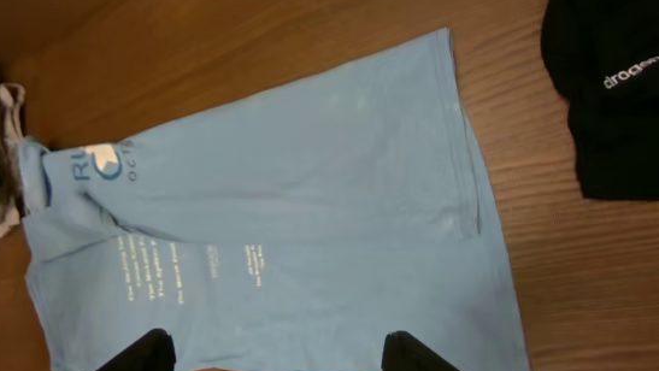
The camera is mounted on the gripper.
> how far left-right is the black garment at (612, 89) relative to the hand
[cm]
26.0 right
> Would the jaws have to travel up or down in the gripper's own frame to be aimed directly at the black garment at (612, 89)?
up
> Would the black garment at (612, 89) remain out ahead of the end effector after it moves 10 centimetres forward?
Yes
